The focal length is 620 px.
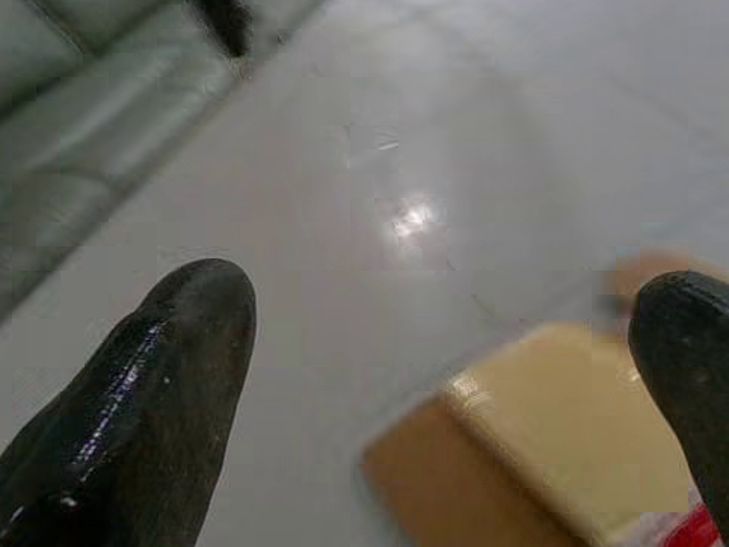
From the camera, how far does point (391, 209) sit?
22.0 cm

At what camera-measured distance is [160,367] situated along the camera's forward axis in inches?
2.81

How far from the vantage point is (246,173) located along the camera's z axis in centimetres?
26.1

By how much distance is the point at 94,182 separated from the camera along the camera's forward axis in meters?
0.947

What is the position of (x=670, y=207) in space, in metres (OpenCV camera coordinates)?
(0.097, -0.021, 0.187)

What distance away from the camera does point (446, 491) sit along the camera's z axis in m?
0.135

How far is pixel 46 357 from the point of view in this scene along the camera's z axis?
203 millimetres

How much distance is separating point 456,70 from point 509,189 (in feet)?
0.331

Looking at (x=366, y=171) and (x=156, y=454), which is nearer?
(x=156, y=454)

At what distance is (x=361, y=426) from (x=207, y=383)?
0.269 ft

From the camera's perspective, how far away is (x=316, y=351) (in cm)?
17.9

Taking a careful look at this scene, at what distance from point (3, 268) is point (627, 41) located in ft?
2.837

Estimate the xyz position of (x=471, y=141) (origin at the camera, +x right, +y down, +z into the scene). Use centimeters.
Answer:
(4.3, -5.3, 24.1)

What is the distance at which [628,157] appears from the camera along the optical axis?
0.210m

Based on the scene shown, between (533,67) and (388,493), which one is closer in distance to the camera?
(388,493)

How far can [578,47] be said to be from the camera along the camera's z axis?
0.279 m

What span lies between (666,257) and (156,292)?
0.143m

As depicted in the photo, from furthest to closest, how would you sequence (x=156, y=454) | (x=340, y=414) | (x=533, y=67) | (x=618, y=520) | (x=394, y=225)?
(x=533, y=67)
(x=394, y=225)
(x=340, y=414)
(x=618, y=520)
(x=156, y=454)

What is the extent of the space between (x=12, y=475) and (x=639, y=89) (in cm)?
24.9

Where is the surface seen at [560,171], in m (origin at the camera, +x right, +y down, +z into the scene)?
(0.070, -0.036, 0.213)

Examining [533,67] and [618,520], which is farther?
[533,67]

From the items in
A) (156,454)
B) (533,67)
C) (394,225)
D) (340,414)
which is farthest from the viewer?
(533,67)

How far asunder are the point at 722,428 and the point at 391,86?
242mm
